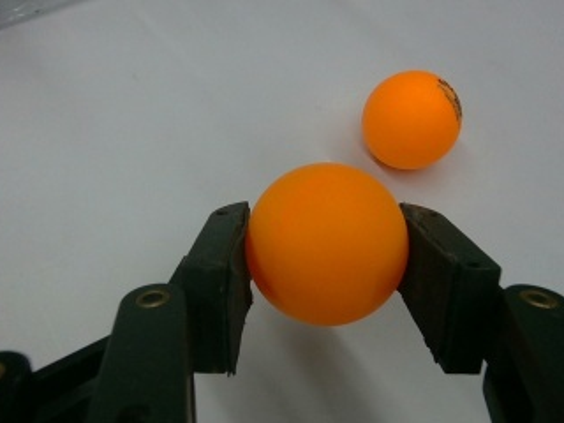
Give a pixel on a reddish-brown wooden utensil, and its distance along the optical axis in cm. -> I can't see the reddish-brown wooden utensil here.
